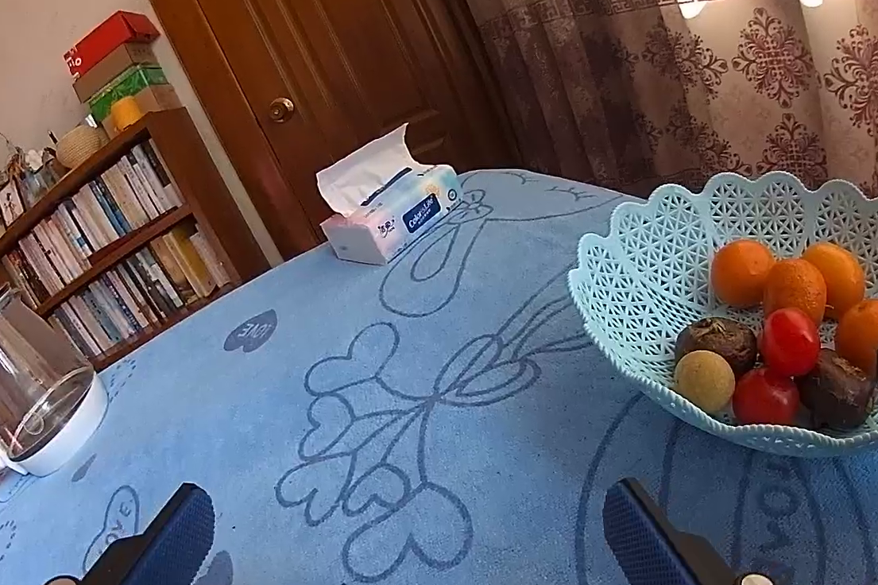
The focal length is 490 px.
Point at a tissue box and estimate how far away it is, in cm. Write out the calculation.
Pixel: (415, 199)
Edge pixels: (379, 188), (413, 240)
Span in the image = √((413 - 379)² + (240 - 188)²) = 62 px
Actual span ≈ 6.4 cm
Distance from the camera = focal length × actual span / span in the image = 490 × 6.4 / 62 = 50.6 cm
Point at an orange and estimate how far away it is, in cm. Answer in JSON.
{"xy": [741, 264], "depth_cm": 21.5}
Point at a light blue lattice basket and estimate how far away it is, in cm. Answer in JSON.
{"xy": [640, 282], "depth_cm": 24.6}
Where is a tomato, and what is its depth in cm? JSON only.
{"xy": [790, 335], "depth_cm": 14.3}
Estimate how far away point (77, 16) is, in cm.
97.2
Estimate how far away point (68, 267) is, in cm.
123.4
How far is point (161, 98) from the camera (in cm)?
109.6
